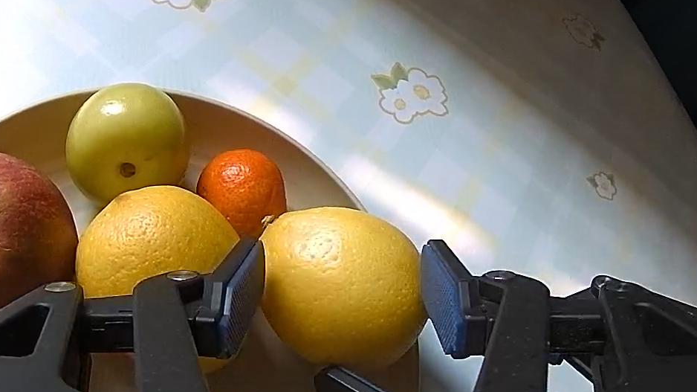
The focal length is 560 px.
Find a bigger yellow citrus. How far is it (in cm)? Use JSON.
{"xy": [341, 271], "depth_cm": 14.2}
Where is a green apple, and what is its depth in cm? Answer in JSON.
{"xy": [126, 137], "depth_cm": 17.7}
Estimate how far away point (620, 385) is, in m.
0.06
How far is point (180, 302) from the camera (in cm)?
9.1
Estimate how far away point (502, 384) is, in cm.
6.6
